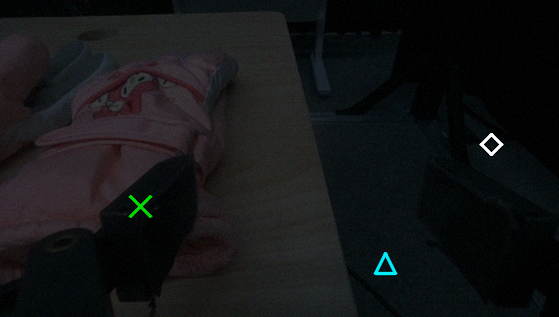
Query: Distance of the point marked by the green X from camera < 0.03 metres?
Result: No
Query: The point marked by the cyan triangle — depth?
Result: 0.81 metres
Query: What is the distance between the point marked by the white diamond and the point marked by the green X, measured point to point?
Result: 1.43 metres
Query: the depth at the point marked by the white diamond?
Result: 1.17 metres
